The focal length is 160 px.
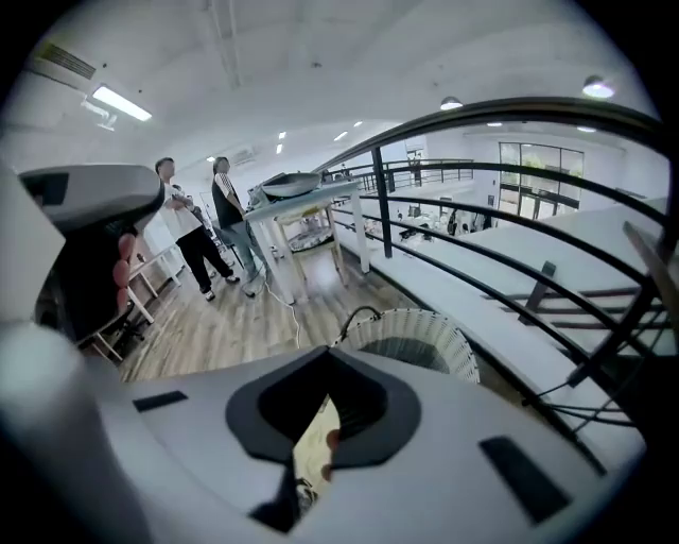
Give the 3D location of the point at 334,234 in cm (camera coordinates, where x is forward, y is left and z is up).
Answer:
(109.7, -1.2, 26.1)

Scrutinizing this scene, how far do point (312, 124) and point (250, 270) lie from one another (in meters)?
3.356

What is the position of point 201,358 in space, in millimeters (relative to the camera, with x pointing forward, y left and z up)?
(917, 1000, -660)

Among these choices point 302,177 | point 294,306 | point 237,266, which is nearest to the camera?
point 302,177

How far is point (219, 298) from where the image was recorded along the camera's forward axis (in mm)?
1639

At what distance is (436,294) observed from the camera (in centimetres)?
84.9

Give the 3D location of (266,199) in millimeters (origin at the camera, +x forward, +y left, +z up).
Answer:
(1090, 495, 542)

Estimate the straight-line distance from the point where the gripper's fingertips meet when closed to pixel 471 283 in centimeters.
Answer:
87.8

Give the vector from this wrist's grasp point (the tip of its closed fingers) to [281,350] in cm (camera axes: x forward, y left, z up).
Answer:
(80.4, 31.1, -43.4)

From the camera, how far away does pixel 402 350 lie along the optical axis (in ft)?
1.706

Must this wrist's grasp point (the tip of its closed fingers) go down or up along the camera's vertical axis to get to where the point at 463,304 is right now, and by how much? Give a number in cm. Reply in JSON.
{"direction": "down", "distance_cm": 12.7}

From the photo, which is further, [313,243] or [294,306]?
[294,306]

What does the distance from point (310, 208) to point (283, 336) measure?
0.836 meters

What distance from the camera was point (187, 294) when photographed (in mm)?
1943

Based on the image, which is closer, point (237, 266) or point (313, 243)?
point (313, 243)

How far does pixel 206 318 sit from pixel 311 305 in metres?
1.153

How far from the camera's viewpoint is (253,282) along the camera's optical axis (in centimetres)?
177.2

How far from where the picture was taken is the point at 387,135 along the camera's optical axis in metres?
0.713

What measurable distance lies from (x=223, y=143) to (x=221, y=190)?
2005 mm

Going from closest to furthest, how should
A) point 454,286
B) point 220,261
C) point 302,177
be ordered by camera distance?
point 454,286
point 302,177
point 220,261

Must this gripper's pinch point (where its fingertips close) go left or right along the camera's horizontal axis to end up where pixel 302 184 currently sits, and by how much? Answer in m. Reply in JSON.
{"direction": "left", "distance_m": 0.171}

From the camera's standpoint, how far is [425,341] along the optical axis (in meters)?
0.472

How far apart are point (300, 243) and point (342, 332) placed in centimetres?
82.5

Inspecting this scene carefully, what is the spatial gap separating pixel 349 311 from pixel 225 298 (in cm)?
144.3

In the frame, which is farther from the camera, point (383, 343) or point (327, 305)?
point (327, 305)

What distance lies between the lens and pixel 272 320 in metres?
1.159

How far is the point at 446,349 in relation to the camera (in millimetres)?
404
